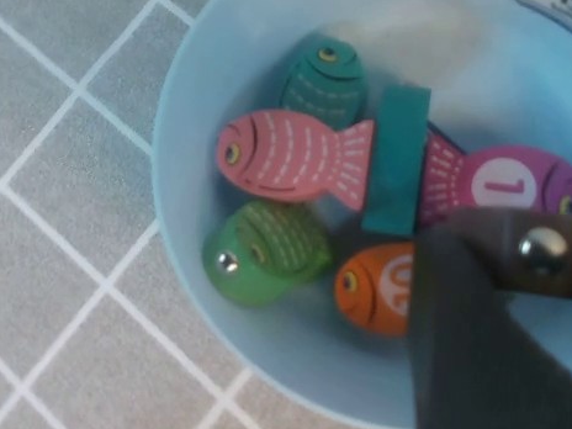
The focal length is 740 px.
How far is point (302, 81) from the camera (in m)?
0.202
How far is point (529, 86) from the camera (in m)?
0.200
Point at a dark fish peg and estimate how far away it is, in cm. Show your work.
Location: (531, 252)
Endpoints: (512, 289), (522, 210)
Apparent size = √((522 − 512)² + (289 − 210)²) = 80 px
True size ≈ 1.3 cm
Depth = focal length × true size / apparent size = 740 × 1.3 / 80 = 12.0 cm
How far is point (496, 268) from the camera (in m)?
0.121
